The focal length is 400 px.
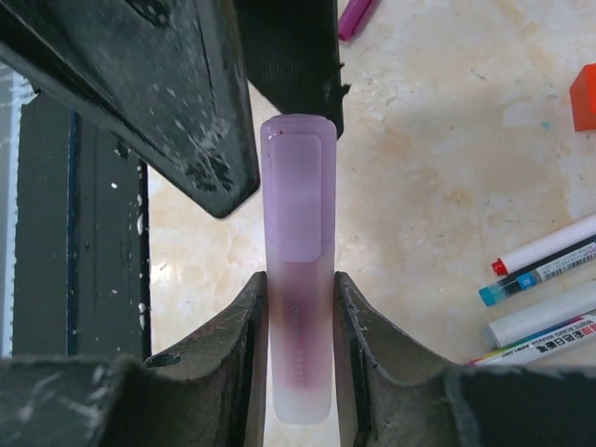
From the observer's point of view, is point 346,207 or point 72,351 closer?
point 346,207

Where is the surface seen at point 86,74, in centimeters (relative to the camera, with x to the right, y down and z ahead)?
(-4.0, -2.8, 7.8)

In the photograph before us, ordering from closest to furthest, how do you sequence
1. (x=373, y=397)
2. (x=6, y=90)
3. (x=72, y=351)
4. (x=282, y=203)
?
1. (x=373, y=397)
2. (x=282, y=203)
3. (x=72, y=351)
4. (x=6, y=90)

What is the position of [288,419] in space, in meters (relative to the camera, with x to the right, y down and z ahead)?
(-0.004, 0.078, 0.159)

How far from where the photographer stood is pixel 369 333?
8.8 cm

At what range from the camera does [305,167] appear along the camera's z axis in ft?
0.392

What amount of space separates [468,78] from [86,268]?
0.289 metres

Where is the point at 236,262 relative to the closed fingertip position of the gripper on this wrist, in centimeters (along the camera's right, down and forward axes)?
(-4.2, 0.4, 11.5)

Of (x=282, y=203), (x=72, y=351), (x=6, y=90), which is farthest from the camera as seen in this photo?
(x=6, y=90)

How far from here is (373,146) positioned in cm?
24.3

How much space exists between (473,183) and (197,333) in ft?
0.599

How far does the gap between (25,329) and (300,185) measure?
292 mm

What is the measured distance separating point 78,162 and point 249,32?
0.229 metres

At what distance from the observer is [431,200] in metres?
0.227

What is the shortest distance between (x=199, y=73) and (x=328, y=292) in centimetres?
8.8

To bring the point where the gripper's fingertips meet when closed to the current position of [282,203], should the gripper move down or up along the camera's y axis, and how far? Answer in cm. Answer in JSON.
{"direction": "up", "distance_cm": 2.8}

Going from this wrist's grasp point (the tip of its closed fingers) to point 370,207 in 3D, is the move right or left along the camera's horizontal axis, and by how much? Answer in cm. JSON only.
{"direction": "right", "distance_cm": 4.1}

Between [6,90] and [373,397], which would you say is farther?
[6,90]

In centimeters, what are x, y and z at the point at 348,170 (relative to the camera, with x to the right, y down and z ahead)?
(3.1, -3.2, 24.6)

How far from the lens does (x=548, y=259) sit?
196mm

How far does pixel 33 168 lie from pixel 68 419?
0.358 metres

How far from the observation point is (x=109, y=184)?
0.305m

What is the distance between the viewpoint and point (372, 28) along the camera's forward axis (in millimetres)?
254

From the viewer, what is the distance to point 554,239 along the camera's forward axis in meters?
0.196

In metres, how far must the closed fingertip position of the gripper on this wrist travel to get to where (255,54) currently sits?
0.086

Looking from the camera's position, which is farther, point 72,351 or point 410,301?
point 72,351

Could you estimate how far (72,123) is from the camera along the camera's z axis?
12.65 inches
